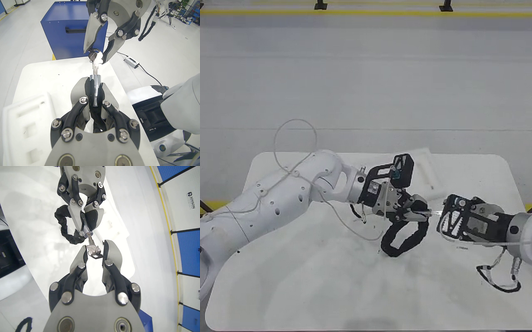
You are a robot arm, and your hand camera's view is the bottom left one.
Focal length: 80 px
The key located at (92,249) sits 0.120 m from the camera.
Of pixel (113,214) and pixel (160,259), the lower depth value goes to pixel (113,214).
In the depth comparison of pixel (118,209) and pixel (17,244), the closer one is pixel (17,244).
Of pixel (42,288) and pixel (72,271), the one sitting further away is pixel (42,288).
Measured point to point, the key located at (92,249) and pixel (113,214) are 0.437 m apart.
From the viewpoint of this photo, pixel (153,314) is 1.746 m away.
